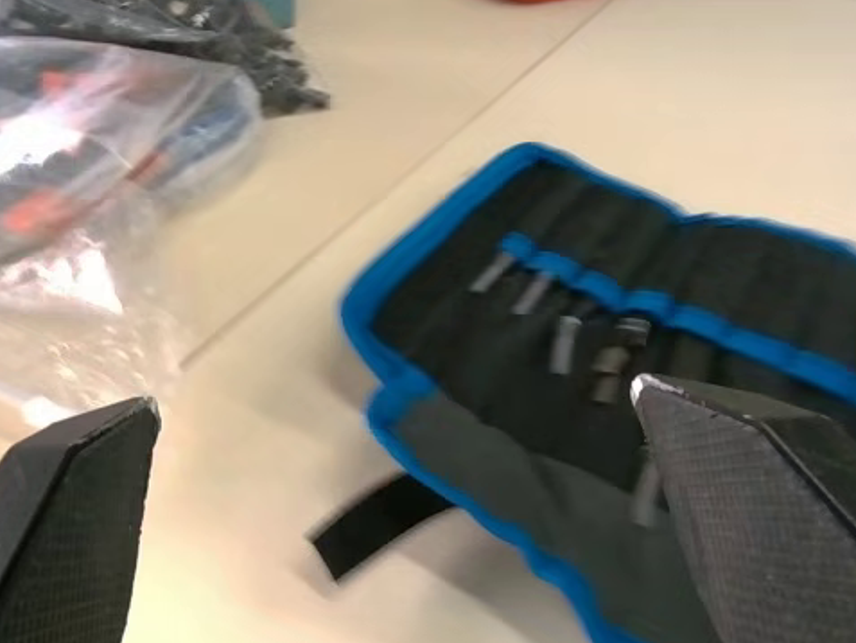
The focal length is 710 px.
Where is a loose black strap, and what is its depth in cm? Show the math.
Location: (374, 523)
Edges: (320, 557), (425, 489)
Size in pixels = sqrt((425 - 320)^2 + (557 - 489)^2) = 125 px
True size: about 3.3 cm
Distance from the camera = focal length * true size / size in pixels = 710 * 3.3 / 125 = 18.7 cm
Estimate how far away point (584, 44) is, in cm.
47.1
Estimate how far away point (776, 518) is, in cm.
7.1
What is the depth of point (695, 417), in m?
0.09
